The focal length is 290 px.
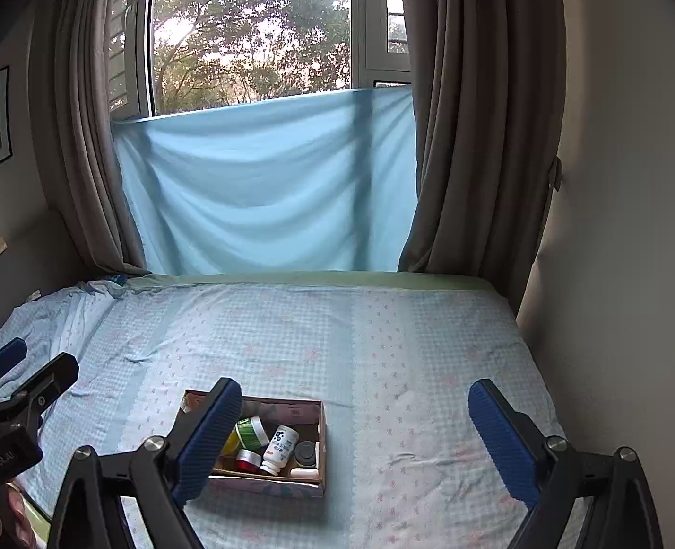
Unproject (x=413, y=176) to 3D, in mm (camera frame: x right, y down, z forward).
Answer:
(281, -374, 1029)

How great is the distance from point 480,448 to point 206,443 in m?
0.621

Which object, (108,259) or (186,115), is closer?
(186,115)

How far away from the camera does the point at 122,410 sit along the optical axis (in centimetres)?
57.3

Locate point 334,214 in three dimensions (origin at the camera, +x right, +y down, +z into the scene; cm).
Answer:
(-1.3, -24.0, 113.7)

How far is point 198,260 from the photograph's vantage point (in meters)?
1.292

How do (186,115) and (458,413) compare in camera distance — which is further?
(186,115)

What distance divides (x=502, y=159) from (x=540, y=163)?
0.420 feet

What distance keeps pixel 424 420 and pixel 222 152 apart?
1122 mm

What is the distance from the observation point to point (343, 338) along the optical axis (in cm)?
78.0

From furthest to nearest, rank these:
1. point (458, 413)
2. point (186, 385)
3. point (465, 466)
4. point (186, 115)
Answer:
point (186, 115) > point (186, 385) > point (458, 413) > point (465, 466)

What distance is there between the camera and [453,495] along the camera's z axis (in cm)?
41.1

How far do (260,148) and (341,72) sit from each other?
16.27 inches

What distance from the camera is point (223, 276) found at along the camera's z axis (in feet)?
3.404

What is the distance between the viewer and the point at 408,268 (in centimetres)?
107.5

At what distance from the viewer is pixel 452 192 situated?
2.666 ft

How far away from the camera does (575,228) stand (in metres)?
0.651
